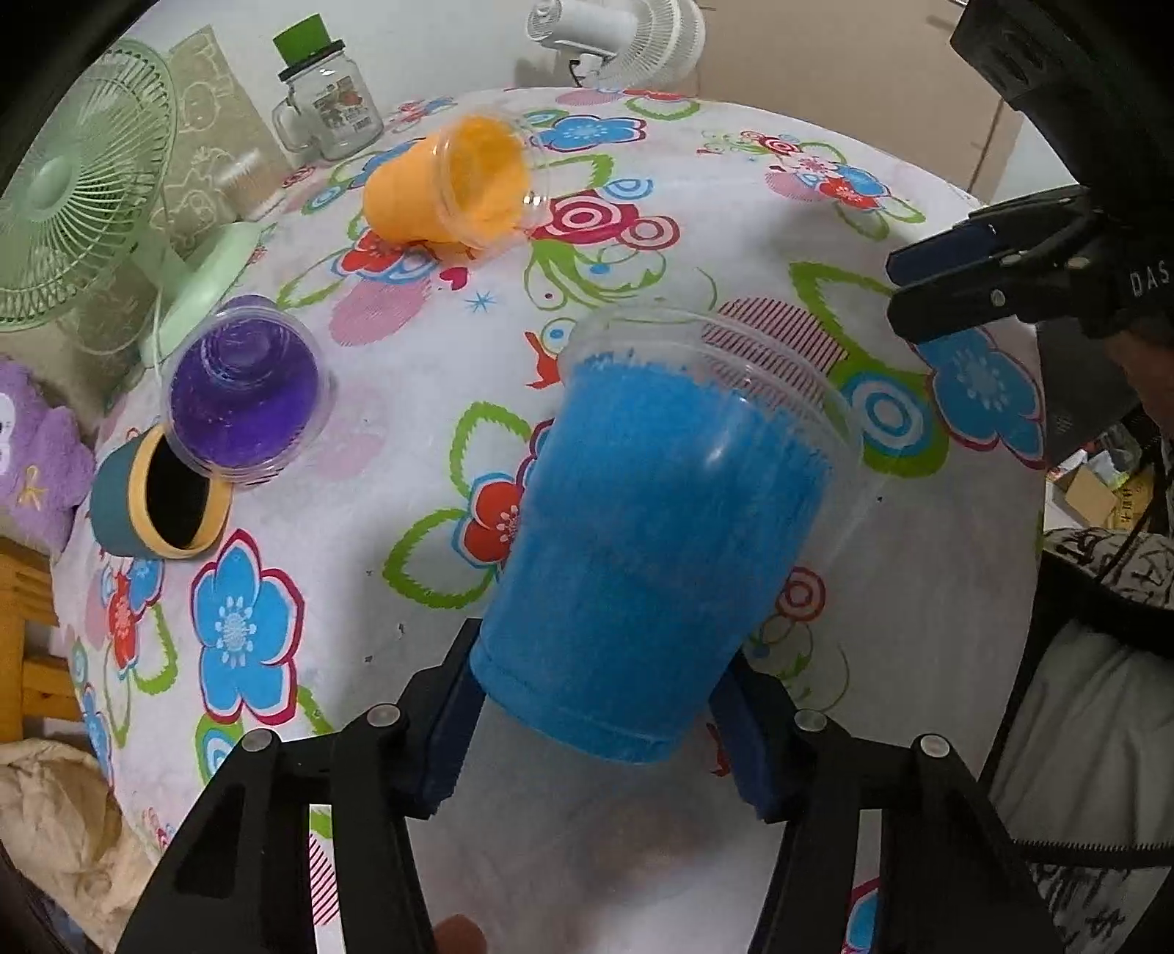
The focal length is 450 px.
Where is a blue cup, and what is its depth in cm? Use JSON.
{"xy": [695, 452], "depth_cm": 7.3}
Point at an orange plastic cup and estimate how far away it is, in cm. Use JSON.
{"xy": [470, 187], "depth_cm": 20.4}
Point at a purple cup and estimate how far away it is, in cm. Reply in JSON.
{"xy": [250, 389], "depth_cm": 19.0}
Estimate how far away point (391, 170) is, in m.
0.160
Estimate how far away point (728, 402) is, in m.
0.073
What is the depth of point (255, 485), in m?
0.171
